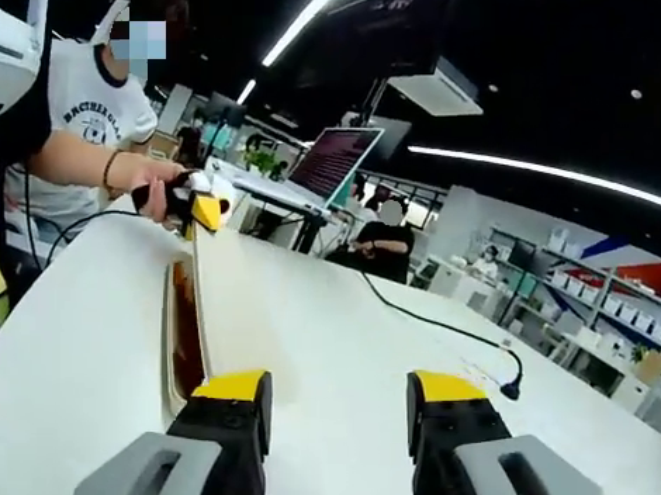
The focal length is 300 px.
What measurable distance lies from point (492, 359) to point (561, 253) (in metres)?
4.76

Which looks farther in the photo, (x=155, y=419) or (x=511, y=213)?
(x=511, y=213)

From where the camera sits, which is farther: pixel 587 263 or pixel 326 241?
pixel 587 263

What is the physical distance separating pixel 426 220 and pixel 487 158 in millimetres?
2226

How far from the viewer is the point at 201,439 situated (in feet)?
0.21

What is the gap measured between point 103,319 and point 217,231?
14.2 centimetres

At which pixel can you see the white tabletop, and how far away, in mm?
(345, 369), 294 mm

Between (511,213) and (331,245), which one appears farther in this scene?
(511,213)

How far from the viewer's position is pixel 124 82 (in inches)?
21.37

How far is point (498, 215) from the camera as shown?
194.23 inches

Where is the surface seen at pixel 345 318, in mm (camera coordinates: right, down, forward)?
(22, 108, 440)

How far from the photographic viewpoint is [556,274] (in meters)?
3.78

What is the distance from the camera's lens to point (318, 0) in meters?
2.06

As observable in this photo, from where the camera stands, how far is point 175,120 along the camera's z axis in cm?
443.6

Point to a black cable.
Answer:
(438, 322)

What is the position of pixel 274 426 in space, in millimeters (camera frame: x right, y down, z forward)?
(-39, 124, 175)

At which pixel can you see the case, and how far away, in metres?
(183, 325), 0.231 metres

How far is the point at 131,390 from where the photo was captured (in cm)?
13.9

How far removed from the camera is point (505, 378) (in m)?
0.43

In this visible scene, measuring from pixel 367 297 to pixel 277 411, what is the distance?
1.402 feet

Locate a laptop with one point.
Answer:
[334, 159]
